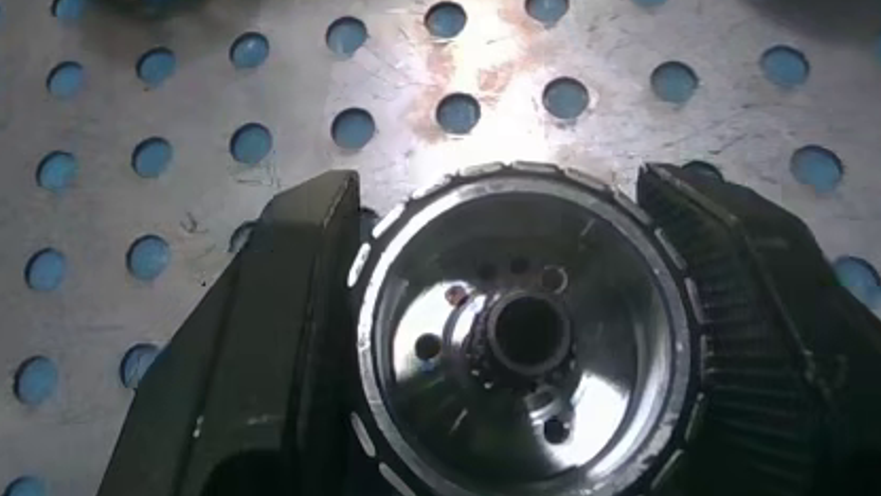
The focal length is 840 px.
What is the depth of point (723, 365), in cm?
8.6
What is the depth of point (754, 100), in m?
0.117
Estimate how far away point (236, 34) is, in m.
0.134
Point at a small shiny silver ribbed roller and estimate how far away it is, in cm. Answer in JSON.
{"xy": [519, 344], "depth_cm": 8.6}
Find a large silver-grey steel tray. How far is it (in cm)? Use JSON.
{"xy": [430, 30], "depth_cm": 13.0}
